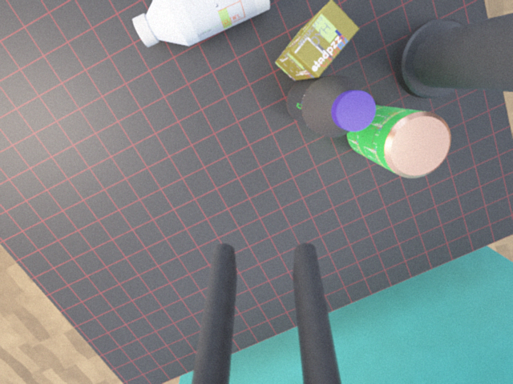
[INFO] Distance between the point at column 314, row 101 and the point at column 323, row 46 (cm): 4.4 cm
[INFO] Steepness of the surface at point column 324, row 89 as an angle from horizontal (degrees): 67°
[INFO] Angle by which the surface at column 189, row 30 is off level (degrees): 47°
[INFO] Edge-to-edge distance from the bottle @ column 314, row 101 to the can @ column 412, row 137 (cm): 3.4 cm
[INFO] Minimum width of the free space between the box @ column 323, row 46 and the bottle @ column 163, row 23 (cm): 4.1 cm
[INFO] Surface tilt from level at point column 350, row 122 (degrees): 0°
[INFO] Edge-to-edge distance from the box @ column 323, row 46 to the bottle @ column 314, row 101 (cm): 0.4 cm
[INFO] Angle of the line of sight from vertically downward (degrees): 19°
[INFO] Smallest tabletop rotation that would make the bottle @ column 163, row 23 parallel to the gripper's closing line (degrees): 22°
